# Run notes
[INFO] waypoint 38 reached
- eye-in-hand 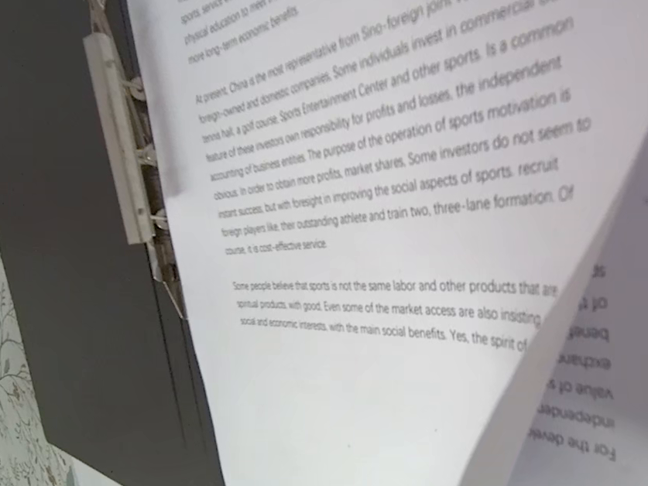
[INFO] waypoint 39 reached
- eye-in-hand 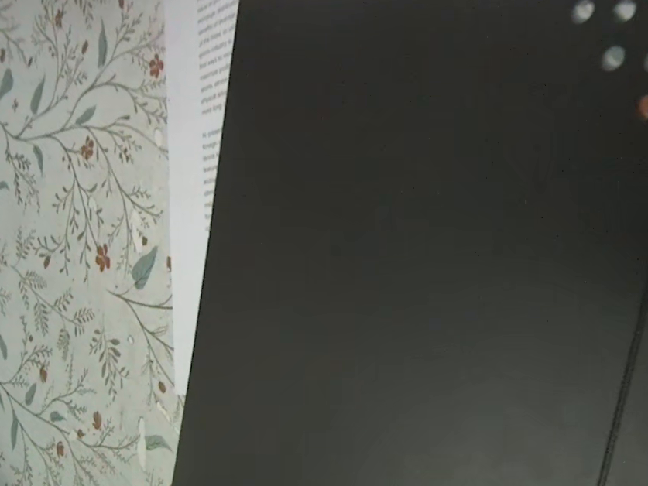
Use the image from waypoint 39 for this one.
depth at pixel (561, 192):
0.177 m
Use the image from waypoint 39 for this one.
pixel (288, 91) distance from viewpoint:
0.279 m
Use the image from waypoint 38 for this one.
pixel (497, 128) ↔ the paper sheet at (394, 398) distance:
0.082 m
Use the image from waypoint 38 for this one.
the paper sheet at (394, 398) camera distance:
0.155 m
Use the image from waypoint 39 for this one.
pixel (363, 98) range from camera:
0.245 m
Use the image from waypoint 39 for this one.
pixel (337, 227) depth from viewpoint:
0.252 m
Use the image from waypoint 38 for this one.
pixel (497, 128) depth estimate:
0.117 m
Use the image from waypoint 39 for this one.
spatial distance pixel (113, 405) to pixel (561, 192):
0.326 m
